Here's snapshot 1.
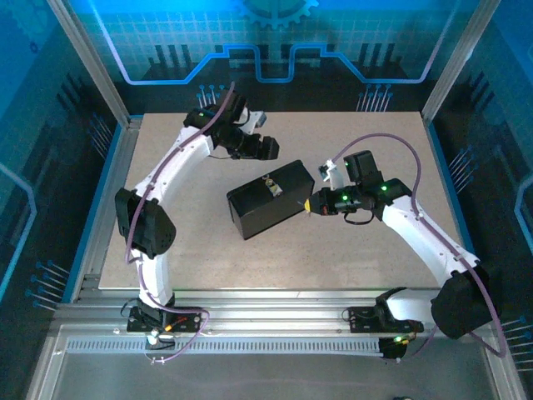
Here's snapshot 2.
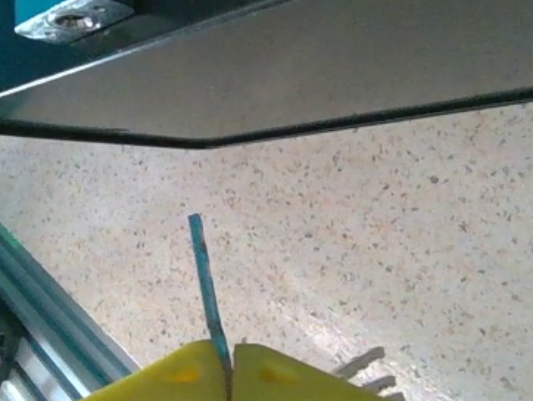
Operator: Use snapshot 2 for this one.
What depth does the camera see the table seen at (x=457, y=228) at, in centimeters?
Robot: 25.9 cm
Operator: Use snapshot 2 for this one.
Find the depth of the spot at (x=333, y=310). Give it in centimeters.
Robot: 29.4 cm
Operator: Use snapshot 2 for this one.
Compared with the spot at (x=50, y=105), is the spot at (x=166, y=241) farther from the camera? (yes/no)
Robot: yes
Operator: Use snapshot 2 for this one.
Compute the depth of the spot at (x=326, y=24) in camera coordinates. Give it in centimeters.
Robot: 11.9 cm
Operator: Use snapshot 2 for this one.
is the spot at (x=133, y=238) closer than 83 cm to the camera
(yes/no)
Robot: yes
